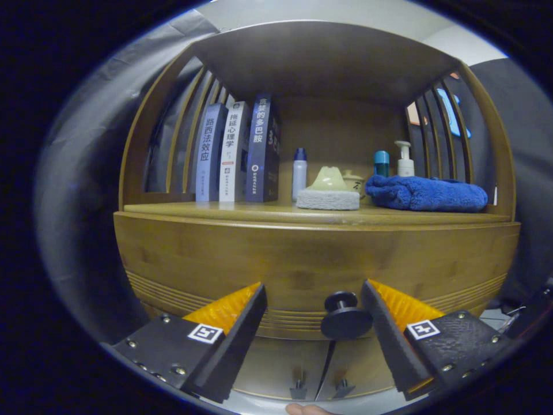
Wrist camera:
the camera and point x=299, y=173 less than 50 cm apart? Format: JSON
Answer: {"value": true}
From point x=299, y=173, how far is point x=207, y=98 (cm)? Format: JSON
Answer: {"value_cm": 32.0}
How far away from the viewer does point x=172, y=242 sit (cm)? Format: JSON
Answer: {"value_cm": 16.3}
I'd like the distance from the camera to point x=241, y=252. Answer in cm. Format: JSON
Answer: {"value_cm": 15.0}
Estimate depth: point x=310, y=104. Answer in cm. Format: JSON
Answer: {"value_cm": 48.7}
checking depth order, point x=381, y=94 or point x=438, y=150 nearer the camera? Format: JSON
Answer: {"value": "point x=438, y=150"}
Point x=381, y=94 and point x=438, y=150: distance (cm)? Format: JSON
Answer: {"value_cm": 25.9}
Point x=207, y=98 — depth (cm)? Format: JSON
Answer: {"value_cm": 36.5}
